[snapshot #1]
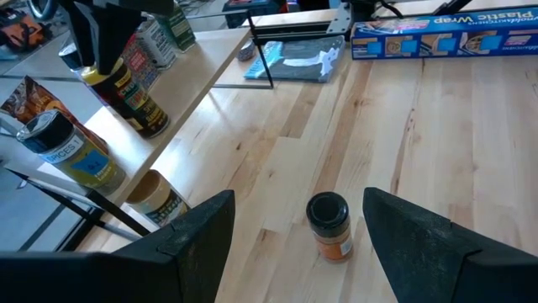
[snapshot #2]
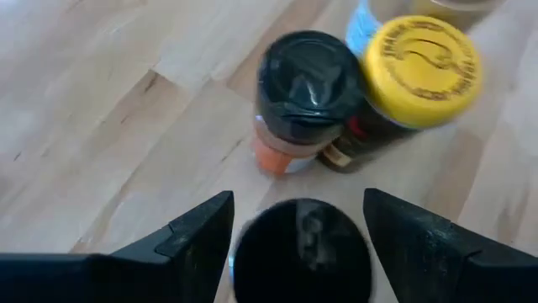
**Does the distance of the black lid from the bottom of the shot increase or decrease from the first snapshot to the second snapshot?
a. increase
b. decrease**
a.

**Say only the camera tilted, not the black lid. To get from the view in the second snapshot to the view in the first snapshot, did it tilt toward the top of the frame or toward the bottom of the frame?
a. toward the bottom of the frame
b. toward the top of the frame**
b.

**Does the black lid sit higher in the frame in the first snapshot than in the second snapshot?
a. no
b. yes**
a.

